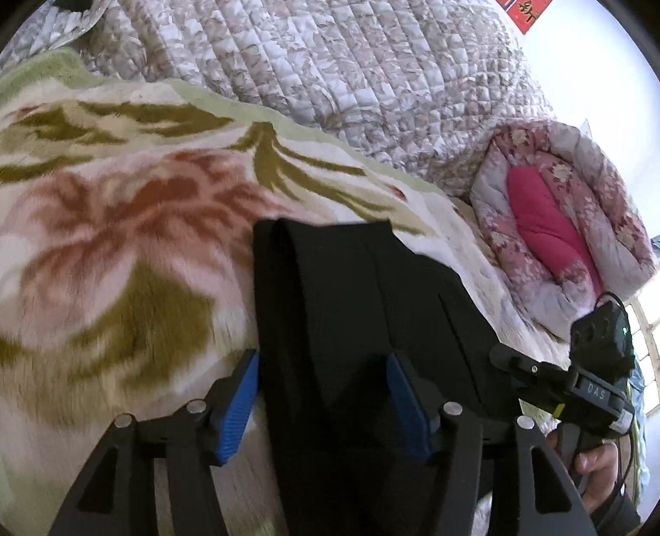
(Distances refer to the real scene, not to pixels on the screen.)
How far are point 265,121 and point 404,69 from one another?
0.273 metres

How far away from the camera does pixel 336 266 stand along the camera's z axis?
14.0 cm

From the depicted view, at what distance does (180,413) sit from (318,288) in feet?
0.268

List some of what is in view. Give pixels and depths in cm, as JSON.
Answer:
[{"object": "floral fleece blanket", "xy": [111, 249], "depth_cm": 11.0}, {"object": "quilted beige cover", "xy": [326, 64], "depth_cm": 33.4}]

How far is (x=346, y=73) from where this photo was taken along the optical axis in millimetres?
349

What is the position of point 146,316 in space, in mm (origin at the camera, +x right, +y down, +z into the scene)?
(-83, 21, 97)

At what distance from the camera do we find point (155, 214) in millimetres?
133

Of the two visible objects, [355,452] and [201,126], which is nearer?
[355,452]

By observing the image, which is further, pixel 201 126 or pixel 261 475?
pixel 201 126

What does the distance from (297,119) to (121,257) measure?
366 millimetres

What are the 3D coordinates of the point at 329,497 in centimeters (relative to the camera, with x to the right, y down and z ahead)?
(0.1, 9.0, 7.5)

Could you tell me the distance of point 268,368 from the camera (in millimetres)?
109

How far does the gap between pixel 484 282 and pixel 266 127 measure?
35.2 cm

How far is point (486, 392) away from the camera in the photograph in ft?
0.457

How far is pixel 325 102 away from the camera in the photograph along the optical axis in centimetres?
36.9

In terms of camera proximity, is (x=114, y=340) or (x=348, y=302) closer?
(x=114, y=340)

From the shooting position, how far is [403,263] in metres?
0.193

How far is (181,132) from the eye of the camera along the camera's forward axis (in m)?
0.217
